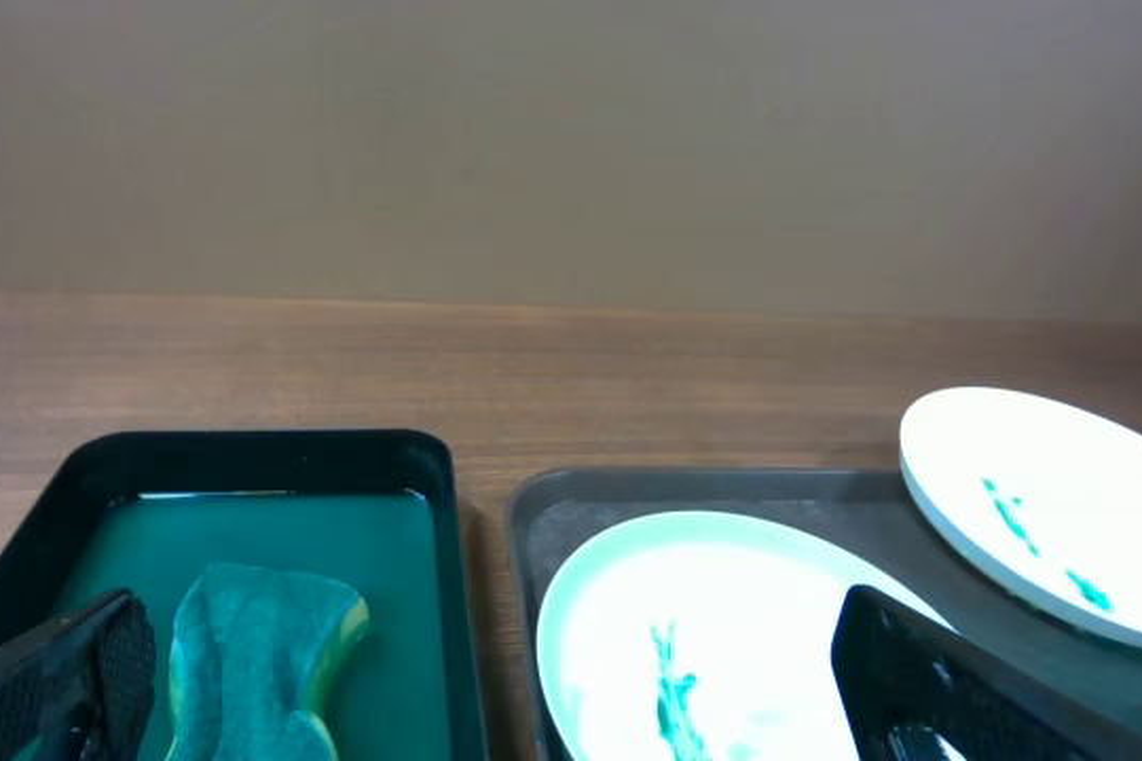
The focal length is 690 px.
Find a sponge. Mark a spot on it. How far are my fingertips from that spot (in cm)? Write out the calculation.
Where the fingertips would meet: pixel (487, 624), depth ≈ 9.5 cm
Sponge: pixel (269, 624), depth ≈ 26.3 cm
Forward = object depth - fingertip depth = 26.3 - 9.5 = 16.8 cm
Right of the fingertips ≈ -8.5 cm
Down from the fingertips ≈ 6.0 cm
Total distance = √(forward² + right² + down²) = √(16.8² + (-8.5)² + 6.0²) = 19.8 cm
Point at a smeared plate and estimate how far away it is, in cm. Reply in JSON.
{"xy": [696, 595], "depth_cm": 32.7}
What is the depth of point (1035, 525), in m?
0.378
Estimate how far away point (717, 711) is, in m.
0.275
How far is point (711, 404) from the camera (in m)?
0.498
